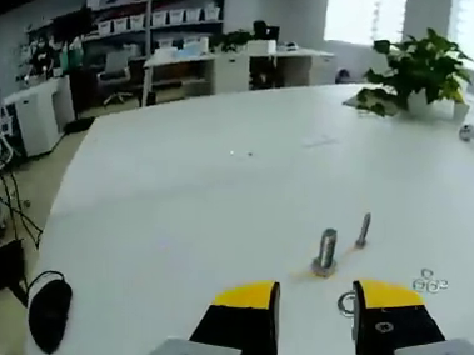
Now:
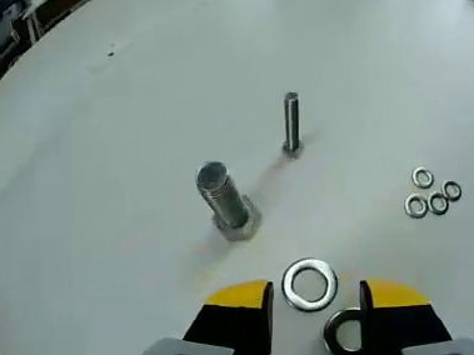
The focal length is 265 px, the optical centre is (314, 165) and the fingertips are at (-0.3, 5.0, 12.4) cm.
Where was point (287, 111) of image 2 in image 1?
[363, 222]
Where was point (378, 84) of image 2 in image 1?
[418, 221]
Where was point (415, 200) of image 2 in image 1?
[420, 283]
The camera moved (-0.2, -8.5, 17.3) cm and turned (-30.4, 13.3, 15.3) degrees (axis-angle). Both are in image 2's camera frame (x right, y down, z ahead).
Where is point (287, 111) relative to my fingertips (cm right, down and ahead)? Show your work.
Match in image 1: (363, 222)
Lens distortion: too large to triangulate
Depth by eye: about 17.0 cm
Right of the camera = (x - centre x) * depth / focal length = (287 - 314) * 17.0 / 265 = -1.7 cm
Down from the camera = (y - centre y) * depth / focal length = (111 - 165) * 17.0 / 265 = -3.5 cm
From the fingertips = (right, down, depth) - fingertips = (-1.7, -3.5, 17.0) - (-0.3, 5.0, 12.4) = (-1.4, -8.5, 4.6) cm
Between the fingers? no
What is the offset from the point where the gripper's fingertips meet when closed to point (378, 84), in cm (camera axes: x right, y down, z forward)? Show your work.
Match in image 1: (418, 221)
Lens distortion: too large to triangulate
Depth by eye: about 26.3 cm
Right of the camera: about 6.7 cm
Down from the camera: about -8.5 cm
From the fingertips = (right, down, depth) - fingertips = (6.7, -8.5, 26.3) - (-0.3, 5.0, 12.4) = (7.0, -13.5, 13.9) cm
Between the fingers? no
